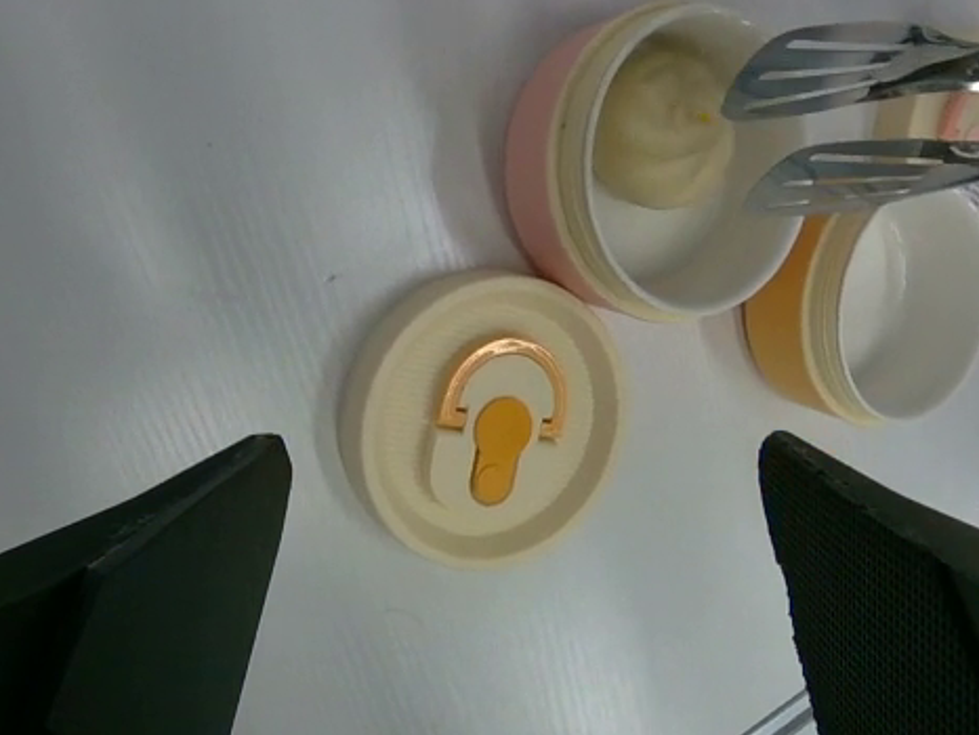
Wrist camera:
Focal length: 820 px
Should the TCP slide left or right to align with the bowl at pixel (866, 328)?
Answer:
Right
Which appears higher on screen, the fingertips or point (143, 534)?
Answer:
The fingertips
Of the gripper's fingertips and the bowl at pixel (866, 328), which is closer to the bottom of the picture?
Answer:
The gripper's fingertips
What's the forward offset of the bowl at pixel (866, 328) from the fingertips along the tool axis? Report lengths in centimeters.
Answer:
19.4 centimeters
